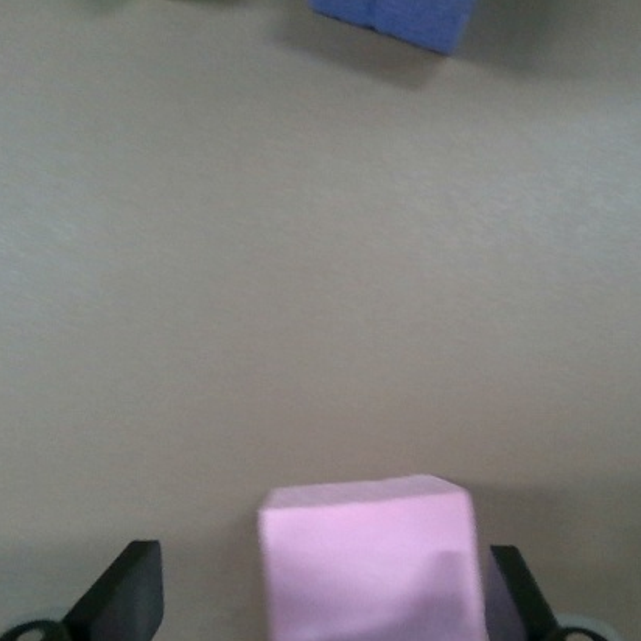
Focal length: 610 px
<question>My hand camera: how far up or down to the blue cube from my aim (mm)?</question>
<answer>You need 177 mm up.</answer>
<question>The blue cube, relative to the gripper: left side or right side?</question>
<answer>Pretty sure it's right.</answer>
<question>What movement along the gripper's own three axes takes its tips to the pink block (mm)?</question>
<answer>14 mm to the right, 13 mm down and 1 mm forward, gripper frame.</answer>
<question>Would moving the gripper 100 mm in its pointing direction leave it still before the blue cube?</question>
<answer>nope</answer>
